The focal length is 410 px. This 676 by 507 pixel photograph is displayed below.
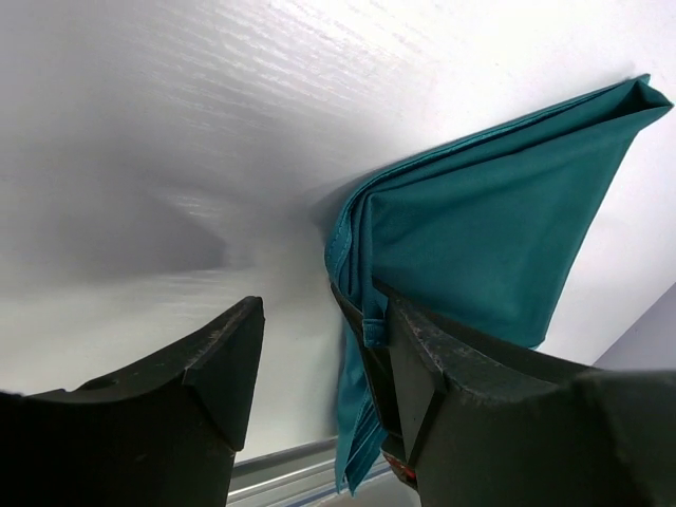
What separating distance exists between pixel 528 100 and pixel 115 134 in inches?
6.72

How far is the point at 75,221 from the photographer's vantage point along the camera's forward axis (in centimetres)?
11.9

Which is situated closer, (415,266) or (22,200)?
(22,200)

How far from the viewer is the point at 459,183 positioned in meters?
0.18

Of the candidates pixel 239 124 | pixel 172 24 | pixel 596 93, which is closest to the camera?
pixel 172 24

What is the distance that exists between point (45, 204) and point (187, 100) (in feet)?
0.16

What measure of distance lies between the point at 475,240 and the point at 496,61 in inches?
3.74

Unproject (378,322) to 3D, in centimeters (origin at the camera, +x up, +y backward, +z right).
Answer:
(-2.5, -16.5, 1.5)

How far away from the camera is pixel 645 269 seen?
498mm

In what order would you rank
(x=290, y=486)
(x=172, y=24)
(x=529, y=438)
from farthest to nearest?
(x=290, y=486), (x=172, y=24), (x=529, y=438)

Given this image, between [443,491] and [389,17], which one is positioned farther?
[389,17]

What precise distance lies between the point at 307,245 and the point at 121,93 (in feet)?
0.29

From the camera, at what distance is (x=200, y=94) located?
11.5 centimetres

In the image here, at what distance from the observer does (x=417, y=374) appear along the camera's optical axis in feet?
0.29

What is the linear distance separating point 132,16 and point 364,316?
4.78 inches

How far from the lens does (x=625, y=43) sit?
0.654ft

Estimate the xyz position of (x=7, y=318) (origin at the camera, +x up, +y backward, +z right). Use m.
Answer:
(-0.018, -0.126, -0.103)

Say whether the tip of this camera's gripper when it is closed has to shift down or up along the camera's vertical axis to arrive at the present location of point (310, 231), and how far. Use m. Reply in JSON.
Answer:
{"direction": "up", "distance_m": 0.027}

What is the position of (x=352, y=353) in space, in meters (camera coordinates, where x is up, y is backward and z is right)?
(-0.053, -0.233, 0.006)

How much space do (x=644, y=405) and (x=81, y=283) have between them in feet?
0.48

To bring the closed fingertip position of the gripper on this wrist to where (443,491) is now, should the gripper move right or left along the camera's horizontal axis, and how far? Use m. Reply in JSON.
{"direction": "right", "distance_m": 0.025}

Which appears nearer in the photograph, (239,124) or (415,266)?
(239,124)

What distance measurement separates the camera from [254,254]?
16.2 centimetres

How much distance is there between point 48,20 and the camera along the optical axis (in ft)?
0.29

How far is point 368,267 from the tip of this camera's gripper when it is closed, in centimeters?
3.8

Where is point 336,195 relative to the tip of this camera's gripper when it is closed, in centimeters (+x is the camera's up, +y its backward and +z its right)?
(4.1, -1.5, 0.4)

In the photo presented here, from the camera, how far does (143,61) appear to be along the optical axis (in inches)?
4.04
